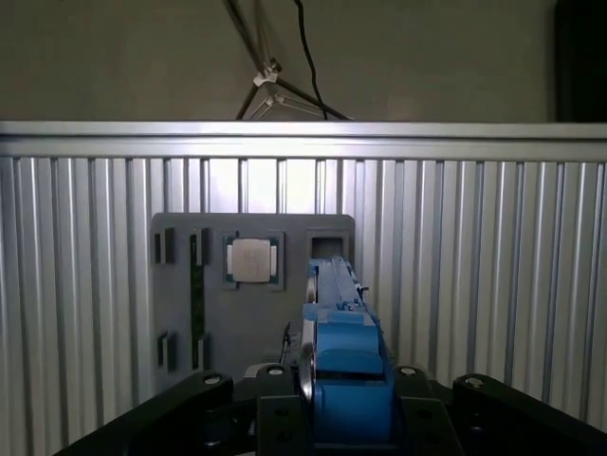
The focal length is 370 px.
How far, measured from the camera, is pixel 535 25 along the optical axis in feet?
3.638

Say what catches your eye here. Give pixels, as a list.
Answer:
- disk [333,313]

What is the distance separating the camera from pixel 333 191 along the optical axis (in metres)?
0.377

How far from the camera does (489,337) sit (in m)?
0.383

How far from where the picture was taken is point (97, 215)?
0.386 m

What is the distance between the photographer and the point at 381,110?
44.14 inches

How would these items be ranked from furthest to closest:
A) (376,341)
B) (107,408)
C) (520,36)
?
(520,36)
(107,408)
(376,341)

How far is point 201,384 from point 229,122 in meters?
0.321

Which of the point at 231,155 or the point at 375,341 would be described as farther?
the point at 231,155

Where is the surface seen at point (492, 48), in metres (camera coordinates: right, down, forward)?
(0.566, -0.547, 1.111)

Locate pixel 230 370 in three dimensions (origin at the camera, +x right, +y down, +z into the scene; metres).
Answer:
(-0.078, 0.145, 0.386)

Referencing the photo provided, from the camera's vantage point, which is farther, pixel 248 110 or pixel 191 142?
pixel 248 110

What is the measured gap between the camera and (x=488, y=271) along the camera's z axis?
0.377 m

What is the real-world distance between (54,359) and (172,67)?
98.4 centimetres

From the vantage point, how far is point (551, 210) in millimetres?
371

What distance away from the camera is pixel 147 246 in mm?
387

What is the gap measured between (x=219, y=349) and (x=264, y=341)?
0.047 m

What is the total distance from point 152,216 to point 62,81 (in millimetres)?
1081
